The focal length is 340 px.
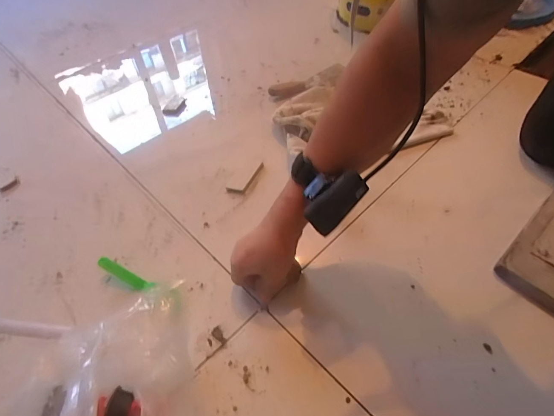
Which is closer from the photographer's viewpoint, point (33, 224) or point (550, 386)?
point (550, 386)

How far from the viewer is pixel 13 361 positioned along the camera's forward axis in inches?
15.72

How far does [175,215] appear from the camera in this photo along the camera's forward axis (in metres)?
0.539

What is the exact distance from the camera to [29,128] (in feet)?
2.194

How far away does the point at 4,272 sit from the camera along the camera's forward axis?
494mm

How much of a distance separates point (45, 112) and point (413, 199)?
73.4 centimetres

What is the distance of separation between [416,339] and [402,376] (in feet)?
0.156

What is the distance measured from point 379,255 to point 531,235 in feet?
0.674

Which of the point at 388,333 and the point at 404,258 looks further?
the point at 404,258

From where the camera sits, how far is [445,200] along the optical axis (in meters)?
0.540

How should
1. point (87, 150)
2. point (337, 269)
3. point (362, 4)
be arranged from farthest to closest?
point (362, 4), point (87, 150), point (337, 269)

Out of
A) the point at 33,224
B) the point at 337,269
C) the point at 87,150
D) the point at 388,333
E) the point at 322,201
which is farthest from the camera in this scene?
the point at 87,150

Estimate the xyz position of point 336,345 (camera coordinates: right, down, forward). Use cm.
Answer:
(7.2, 16.7, 41.7)

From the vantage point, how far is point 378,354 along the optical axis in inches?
16.09

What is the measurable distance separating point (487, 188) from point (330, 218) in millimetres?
347

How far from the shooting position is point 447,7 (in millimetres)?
246

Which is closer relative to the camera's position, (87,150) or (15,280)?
(15,280)

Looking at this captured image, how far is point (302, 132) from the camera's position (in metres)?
0.615

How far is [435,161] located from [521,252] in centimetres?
20.2

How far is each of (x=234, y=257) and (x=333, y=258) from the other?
150mm

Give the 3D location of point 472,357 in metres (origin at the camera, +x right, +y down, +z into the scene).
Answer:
(0.226, 0.173, 0.397)

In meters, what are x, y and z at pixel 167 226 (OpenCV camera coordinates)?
(-0.170, 0.028, 0.529)

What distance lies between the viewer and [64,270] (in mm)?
493
